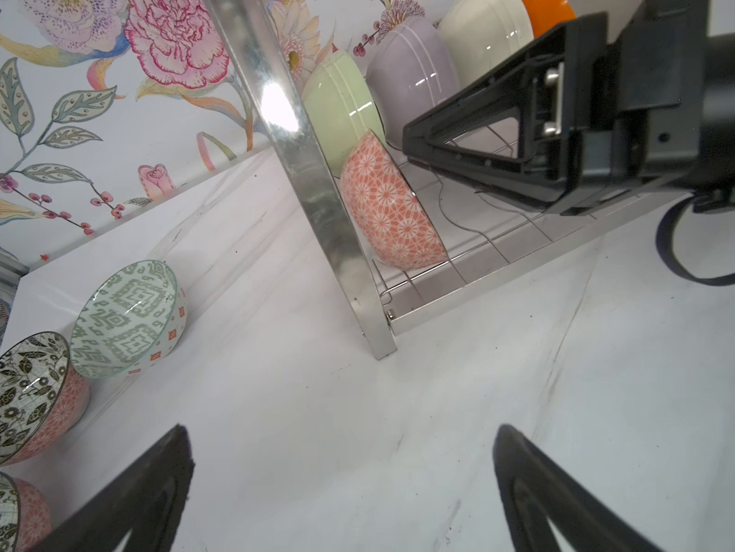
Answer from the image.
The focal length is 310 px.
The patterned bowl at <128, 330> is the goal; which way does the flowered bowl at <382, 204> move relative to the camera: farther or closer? farther
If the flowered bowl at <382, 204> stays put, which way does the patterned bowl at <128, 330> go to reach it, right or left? right
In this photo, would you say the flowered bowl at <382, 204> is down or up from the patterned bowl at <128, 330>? up
